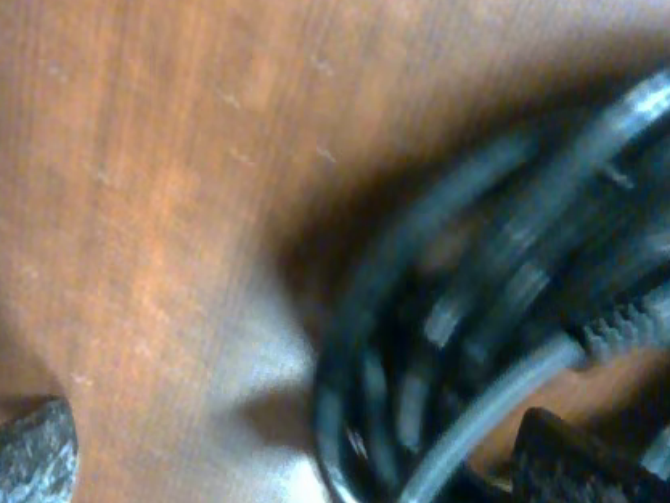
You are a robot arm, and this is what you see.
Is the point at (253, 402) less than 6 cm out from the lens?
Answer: no
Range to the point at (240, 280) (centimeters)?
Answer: 8.5
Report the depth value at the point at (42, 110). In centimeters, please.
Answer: 6.8
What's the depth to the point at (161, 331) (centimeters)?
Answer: 8.8
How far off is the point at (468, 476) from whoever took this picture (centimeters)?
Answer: 9.5
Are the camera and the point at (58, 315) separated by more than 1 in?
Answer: yes
